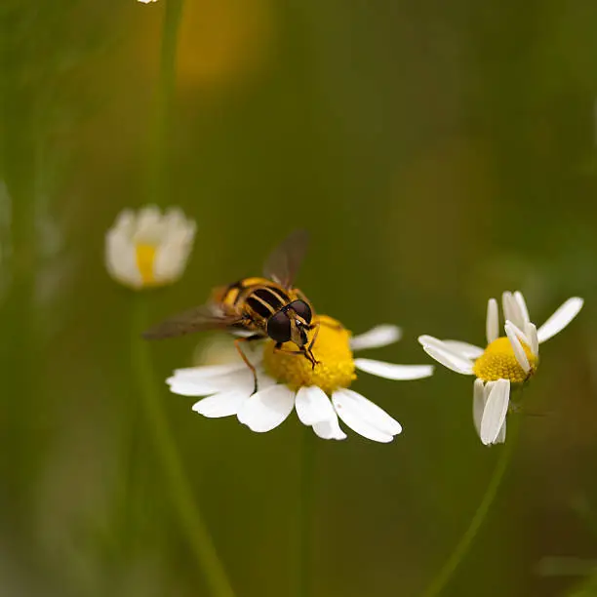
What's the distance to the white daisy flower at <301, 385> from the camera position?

10.8 cm

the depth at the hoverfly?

11.4 cm

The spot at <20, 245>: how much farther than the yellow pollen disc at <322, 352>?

2.7 cm

